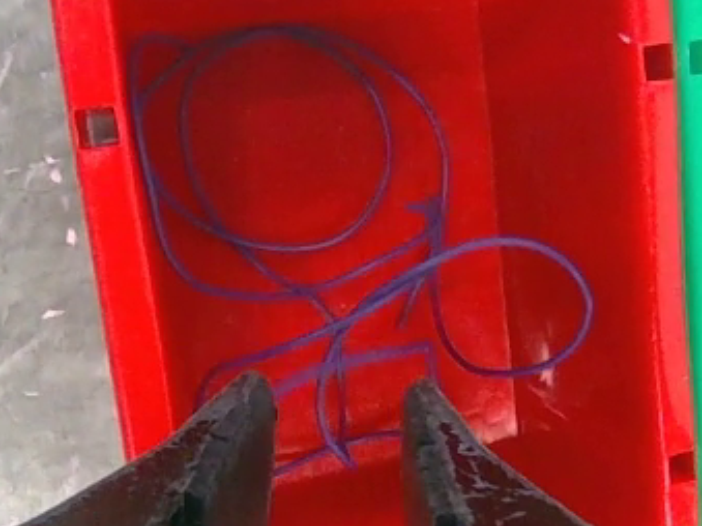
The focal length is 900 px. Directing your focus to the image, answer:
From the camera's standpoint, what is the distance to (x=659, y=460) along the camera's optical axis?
195mm

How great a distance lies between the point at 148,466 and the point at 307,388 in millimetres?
153

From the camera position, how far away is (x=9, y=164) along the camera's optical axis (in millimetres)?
227

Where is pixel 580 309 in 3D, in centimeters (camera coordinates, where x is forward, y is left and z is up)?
(22.0, -5.7, -1.2)

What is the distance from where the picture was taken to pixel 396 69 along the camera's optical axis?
0.811ft

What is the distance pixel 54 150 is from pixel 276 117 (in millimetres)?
57

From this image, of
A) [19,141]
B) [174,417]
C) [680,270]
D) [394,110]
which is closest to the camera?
[174,417]

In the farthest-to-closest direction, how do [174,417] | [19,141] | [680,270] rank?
[19,141] > [680,270] > [174,417]

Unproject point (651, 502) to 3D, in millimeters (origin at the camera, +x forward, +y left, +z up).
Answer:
(201, -69, -55)

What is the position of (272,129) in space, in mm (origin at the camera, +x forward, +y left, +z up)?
(241, 21, 36)

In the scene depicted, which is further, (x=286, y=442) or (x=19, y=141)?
(x=286, y=442)

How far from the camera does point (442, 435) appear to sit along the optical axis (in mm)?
110

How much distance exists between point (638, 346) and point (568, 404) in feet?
0.140

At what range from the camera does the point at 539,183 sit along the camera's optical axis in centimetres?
23.2

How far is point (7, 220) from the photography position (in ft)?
0.751

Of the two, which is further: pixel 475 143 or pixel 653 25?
pixel 475 143

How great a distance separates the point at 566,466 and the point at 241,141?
0.123 meters

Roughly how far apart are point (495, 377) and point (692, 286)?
0.283ft

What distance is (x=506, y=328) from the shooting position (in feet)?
0.869

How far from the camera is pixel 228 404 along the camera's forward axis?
125 mm

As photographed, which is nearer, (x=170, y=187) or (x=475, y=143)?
(x=170, y=187)

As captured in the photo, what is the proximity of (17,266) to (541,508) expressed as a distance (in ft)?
0.584

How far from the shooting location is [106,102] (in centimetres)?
15.7
